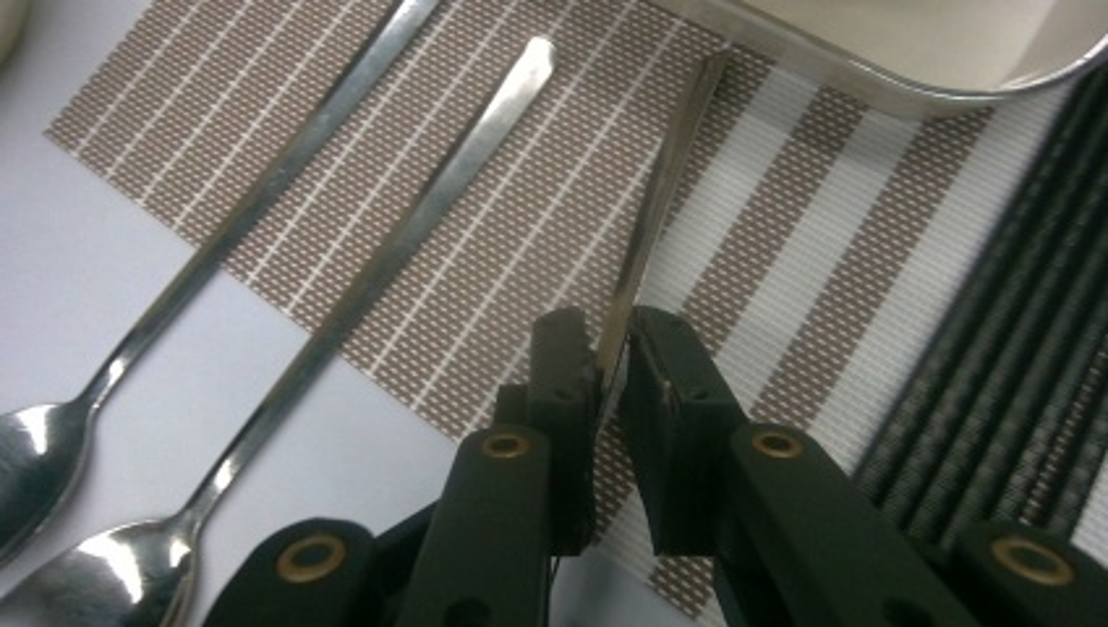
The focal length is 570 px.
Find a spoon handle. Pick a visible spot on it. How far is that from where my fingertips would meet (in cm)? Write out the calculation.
Where the fingertips would meet: at (598, 347), depth ≈ 11.2 cm
Spoon handle: at (474, 147), depth ≈ 13.3 cm
Ahead = object depth − fingertip depth = 13.3 − 11.2 = 2.1 cm
Right of the fingertips ≈ -2.7 cm
Down from the fingertips ≈ -4.5 cm
Distance = √(ahead² + right² + down²) = √(2.1² + (-2.7)² + (-4.5)²) = 5.7 cm
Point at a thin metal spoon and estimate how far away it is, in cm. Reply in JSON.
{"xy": [48, 429], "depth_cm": 12.8}
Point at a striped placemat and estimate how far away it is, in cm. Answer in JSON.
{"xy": [840, 205], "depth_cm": 12.2}
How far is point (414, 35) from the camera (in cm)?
14.2
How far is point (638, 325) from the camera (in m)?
0.09
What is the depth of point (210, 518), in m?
0.12
